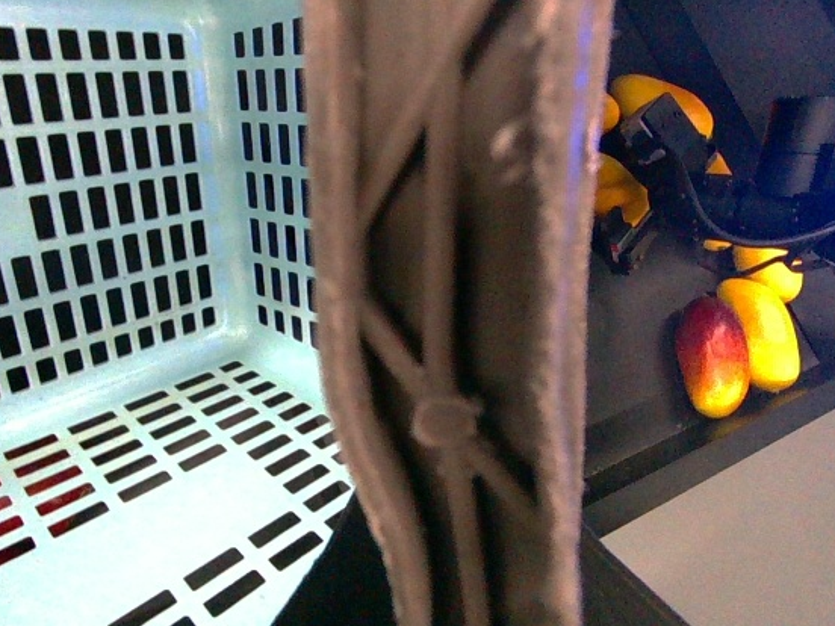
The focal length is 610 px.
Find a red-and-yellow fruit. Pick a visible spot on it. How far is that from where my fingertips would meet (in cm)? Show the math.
Where the fingertips would meet: at (433, 406), depth ≈ 10.2 cm
Red-and-yellow fruit: at (710, 354), depth ≈ 58.1 cm
Forward = object depth − fingertip depth = 58.1 − 10.2 = 47.9 cm
Right of the fingertips ≈ 31.7 cm
Down from the fingertips ≈ 3.8 cm
Distance = √(forward² + right² + down²) = √(47.9² + 31.7² + 3.8²) = 57.6 cm
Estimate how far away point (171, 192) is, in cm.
31.1
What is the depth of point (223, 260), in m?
0.337
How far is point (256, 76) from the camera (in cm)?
29.5
